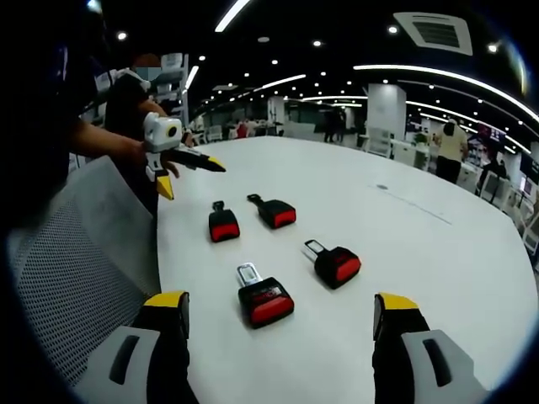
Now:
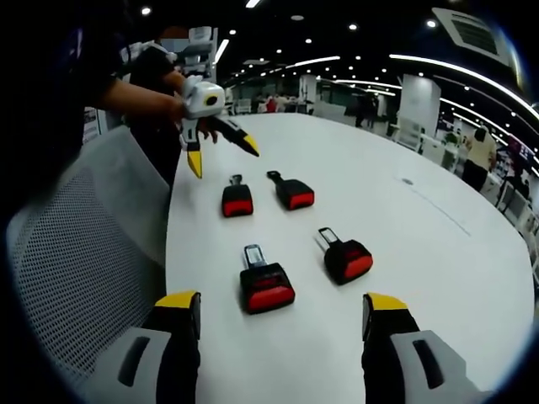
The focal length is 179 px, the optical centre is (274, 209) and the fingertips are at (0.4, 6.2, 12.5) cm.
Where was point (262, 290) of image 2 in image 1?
[262, 303]
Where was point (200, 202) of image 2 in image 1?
[187, 230]
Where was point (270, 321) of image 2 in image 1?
[274, 331]
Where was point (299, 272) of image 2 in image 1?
[293, 283]
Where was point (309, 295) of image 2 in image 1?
[306, 302]
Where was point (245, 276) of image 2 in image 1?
[243, 293]
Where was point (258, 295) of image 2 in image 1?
[259, 309]
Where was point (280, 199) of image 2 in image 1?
[264, 220]
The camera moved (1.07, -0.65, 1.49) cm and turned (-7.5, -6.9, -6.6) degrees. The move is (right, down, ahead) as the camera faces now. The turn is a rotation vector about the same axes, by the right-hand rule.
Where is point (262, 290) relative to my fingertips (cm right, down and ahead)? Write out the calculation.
In image 1: (262, 303)
Lens distortion: too large to triangulate
Depth: about 16.0 cm
Right of the camera: about -1.2 cm
Down from the camera: about 7.8 cm
From the fingertips = (right, down, depth) - fingertips = (-1.2, 7.8, 16.0) - (0.4, 6.2, 12.5) = (-1.6, 1.6, 3.5) cm
If I closed now, would that point be between the fingertips? no
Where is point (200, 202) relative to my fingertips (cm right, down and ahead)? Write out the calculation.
In image 1: (187, 230)
Lens distortion: too large to triangulate
Depth: about 33.1 cm
Right of the camera: about -14.8 cm
Down from the camera: about -1.3 cm
From the fingertips = (right, down, depth) - fingertips = (-14.8, -1.3, 33.1) - (0.4, 6.2, 12.5) = (-15.2, -7.5, 20.6) cm
If I closed now, would that point be between the fingertips? no
